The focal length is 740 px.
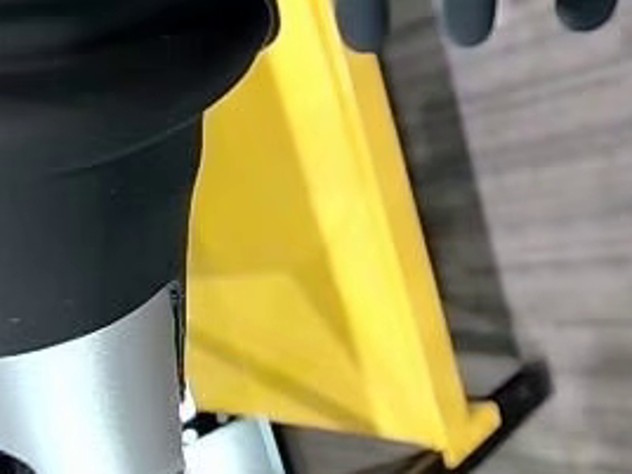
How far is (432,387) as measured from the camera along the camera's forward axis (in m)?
0.69

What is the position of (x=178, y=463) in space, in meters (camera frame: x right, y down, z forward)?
(-0.016, 0.028, 0.099)

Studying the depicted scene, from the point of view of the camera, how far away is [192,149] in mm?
76

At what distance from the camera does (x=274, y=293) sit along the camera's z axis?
815 millimetres

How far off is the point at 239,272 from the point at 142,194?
2.561 feet

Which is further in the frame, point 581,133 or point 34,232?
point 581,133

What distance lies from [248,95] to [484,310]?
1.211 ft

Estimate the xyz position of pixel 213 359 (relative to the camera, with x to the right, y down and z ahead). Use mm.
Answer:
(-119, 146, 949)

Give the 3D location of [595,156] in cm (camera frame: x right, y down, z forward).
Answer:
(27.3, -7.7, 69.3)

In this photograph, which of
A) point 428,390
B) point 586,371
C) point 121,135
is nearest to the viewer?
point 121,135

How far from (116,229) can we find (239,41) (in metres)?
0.02

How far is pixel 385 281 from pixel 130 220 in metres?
0.62

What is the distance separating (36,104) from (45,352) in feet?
0.10

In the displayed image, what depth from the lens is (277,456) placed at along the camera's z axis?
1.28 metres

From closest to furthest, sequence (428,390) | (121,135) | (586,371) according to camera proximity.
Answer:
(121,135), (428,390), (586,371)

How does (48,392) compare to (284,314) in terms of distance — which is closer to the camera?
(48,392)

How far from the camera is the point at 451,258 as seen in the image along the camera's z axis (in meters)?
0.88

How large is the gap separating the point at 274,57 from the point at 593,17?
0.54 metres

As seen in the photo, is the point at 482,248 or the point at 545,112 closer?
the point at 545,112

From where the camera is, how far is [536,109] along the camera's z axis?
2.373 ft

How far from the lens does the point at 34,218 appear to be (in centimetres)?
6.8

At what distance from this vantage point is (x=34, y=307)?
0.07 meters

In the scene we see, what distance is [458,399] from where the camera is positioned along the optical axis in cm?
71.6
